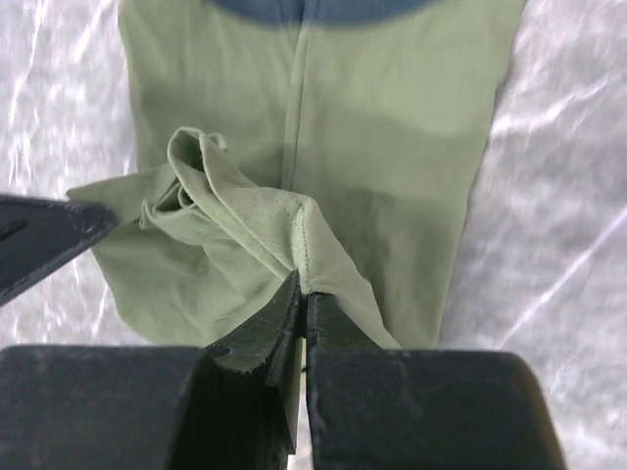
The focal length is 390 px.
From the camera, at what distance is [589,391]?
0.738 feet

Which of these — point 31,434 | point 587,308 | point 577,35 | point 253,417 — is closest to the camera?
point 31,434

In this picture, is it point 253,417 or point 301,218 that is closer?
point 253,417

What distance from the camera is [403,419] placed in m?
0.030

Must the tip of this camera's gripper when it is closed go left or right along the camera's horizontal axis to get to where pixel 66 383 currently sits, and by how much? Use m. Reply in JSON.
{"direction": "left", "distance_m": 0.016}

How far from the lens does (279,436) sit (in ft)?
0.212

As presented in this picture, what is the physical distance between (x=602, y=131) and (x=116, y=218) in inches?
9.82

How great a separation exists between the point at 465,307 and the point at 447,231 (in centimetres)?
5.1

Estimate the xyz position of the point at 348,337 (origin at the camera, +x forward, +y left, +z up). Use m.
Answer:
(0.085, -0.006, -0.023)

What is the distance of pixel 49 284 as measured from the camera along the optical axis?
37.3 cm

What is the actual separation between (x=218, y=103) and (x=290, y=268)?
6.14 inches

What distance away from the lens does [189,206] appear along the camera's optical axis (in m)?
0.178

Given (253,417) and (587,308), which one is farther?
(587,308)

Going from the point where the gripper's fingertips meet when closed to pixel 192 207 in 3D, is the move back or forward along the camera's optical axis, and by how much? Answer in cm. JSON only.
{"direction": "forward", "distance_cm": 2.6}

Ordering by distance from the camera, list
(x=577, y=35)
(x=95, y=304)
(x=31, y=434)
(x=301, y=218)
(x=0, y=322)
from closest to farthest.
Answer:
(x=31, y=434) → (x=301, y=218) → (x=577, y=35) → (x=95, y=304) → (x=0, y=322)

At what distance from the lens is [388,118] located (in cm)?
22.2

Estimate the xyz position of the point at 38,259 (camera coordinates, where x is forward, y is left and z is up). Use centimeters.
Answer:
(17.0, 12.6, -1.2)

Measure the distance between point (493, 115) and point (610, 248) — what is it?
0.311 ft

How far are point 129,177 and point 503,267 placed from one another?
0.212 meters

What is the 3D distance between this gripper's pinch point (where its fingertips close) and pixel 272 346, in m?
0.071

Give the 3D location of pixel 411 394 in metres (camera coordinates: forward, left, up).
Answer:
(0.031, -0.007, -0.013)

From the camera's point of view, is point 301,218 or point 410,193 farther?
point 410,193

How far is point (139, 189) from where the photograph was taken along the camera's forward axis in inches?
7.77

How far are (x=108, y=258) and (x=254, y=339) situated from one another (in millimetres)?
193

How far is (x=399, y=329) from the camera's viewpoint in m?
0.243

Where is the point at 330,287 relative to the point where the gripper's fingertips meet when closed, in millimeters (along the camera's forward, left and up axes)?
(-17, -9, 0)

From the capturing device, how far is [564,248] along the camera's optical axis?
21.1 cm
